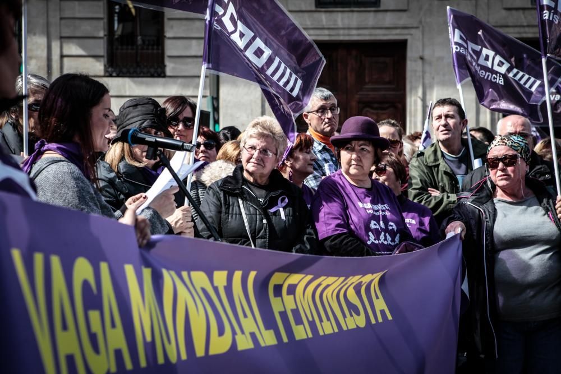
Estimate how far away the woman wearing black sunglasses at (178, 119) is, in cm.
578.1
